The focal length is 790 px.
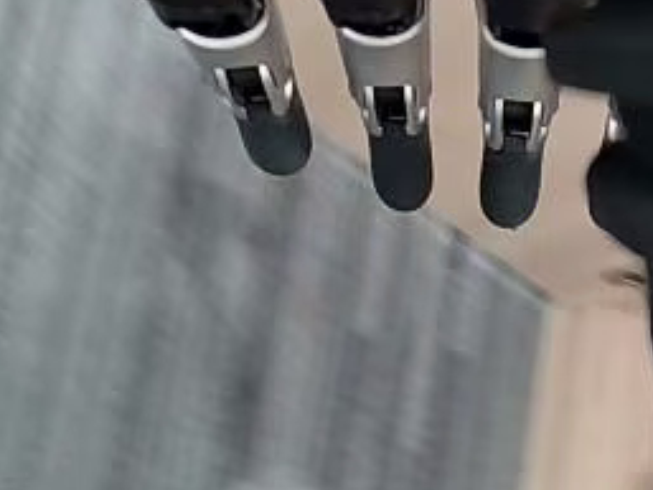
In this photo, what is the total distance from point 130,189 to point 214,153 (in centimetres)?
7.2

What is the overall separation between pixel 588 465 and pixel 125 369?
0.404m

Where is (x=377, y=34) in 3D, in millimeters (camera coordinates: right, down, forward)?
(10, -35, 146)

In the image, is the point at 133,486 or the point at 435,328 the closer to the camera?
the point at 133,486

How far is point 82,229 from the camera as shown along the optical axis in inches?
24.70

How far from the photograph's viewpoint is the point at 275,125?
17.7cm

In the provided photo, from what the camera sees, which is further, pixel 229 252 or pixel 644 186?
pixel 229 252

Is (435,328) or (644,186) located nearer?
(644,186)

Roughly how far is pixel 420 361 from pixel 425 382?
0.019 metres

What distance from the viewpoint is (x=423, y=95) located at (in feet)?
0.555

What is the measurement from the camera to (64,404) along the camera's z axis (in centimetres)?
59.9

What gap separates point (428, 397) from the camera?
0.709 metres

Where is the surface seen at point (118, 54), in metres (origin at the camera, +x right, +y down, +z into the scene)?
(-0.149, -0.135, 0.661)

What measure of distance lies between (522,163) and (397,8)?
4.8cm

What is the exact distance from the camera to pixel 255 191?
681mm

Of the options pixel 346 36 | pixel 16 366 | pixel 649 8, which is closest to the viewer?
pixel 649 8

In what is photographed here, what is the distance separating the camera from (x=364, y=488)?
67.1cm

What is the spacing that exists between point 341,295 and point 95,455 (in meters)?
0.233

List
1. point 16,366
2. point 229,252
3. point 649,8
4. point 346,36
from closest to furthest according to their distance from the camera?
1. point 649,8
2. point 346,36
3. point 16,366
4. point 229,252

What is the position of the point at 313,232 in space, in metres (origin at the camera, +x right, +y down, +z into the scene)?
(-0.009, -0.010, 0.695)

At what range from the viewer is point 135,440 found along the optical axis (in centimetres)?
61.1

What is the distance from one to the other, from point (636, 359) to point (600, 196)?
70.2 cm

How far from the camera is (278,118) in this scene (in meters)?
0.174
